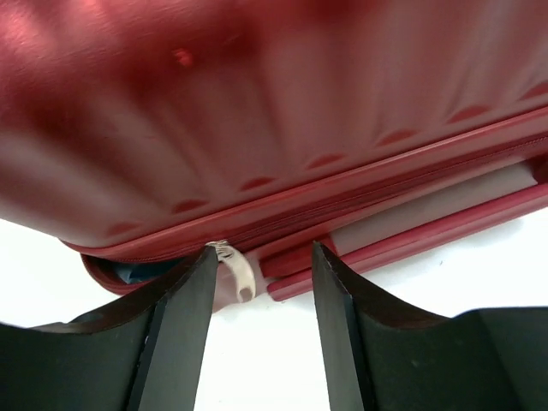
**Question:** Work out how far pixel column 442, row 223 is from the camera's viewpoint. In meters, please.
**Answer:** around 0.196 m

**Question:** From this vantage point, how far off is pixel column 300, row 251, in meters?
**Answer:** around 0.193 m

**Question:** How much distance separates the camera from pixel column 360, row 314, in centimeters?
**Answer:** around 7.2 cm

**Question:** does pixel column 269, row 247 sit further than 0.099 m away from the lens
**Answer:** yep

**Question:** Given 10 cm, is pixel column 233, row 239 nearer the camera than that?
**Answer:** nope

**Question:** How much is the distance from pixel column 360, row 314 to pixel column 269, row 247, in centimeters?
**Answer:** around 11.2 cm

